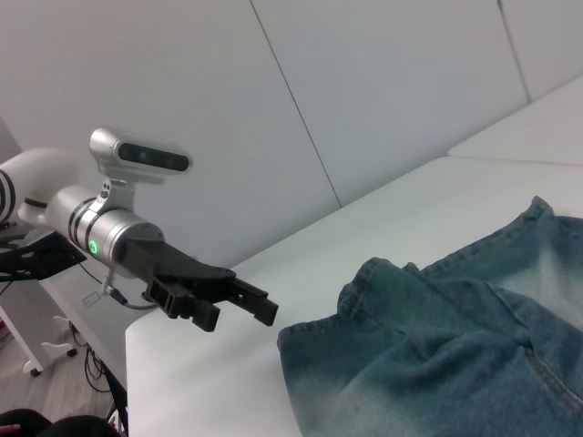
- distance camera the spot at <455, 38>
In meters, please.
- About 0.921 meters.
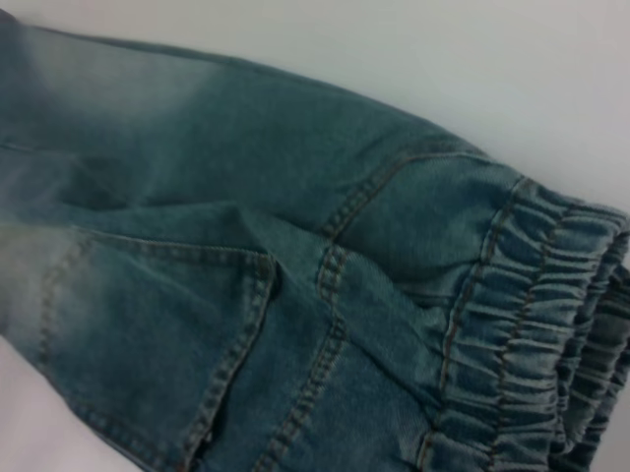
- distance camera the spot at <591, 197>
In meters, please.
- About 0.279 meters.
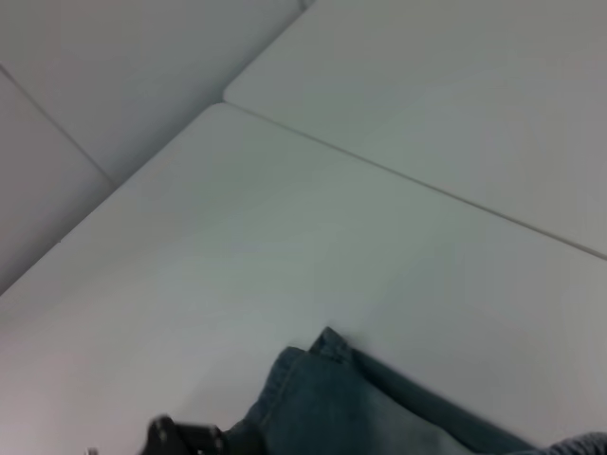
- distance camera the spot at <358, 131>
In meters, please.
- About 0.665 meters.
